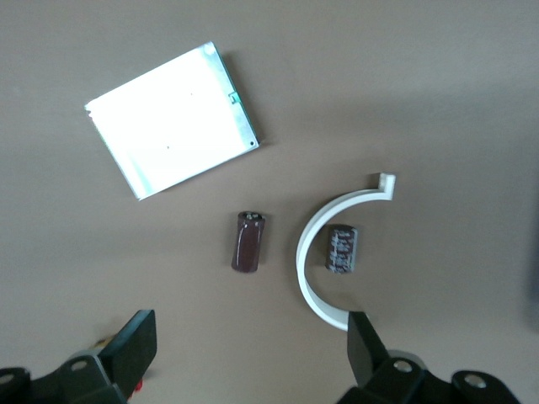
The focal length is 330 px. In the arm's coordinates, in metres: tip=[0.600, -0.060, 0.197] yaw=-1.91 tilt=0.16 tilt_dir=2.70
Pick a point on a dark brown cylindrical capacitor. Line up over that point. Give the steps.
Dark brown cylindrical capacitor: at (251, 222)
Going straight down, the gripper lands at: (265, 221)
Offset right in the picture ≈ -0.014 m
Offset up in the picture ≈ 0.001 m
Picture right, in the arm's axes = (cos(yaw), sin(yaw)) = (cos(-1.91), sin(-1.91)) = (-0.333, -0.943)
Picture up, in the arm's axes = (-sin(yaw), cos(yaw)) = (0.943, -0.333)
Move = offset right · picture right + offset up · picture up = -0.014 · (-0.333, -0.943) + 0.001 · (0.943, -0.333) = (0.006, 0.013) m
New position = tip + move = (0.600, -0.060) + (0.006, 0.013) = (0.606, -0.047) m
Length of the move = √(0.006² + 0.013²) = 0.014 m
Lined up before moving (within 0.02 m)? 0.014 < 0.02, so yes
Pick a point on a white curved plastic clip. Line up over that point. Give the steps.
White curved plastic clip: at (332, 315)
Going straight down, the gripper lands at: (265, 221)
Offset right in the picture ≈ 0.074 m
Offset up in the picture ≈ -0.115 m
Picture right, in the arm's axes = (cos(yaw), sin(yaw)) = (cos(-1.91), sin(-1.91)) = (-0.333, -0.943)
Picture up, in the arm's axes = (-sin(yaw), cos(yaw)) = (0.943, -0.333)
Move = offset right · picture right + offset up · picture up = 0.074 · (-0.333, -0.943) + (-0.115) · (0.943, -0.333) = (-0.133, -0.031) m
New position = tip + move = (0.600, -0.060) + (-0.133, -0.031) = (0.467, -0.091) m
Length of the move = √((-0.133)² + (-0.031)²) = 0.137 m
Lined up before moving (within 0.02 m)? 0.137 ≥ 0.02, so no
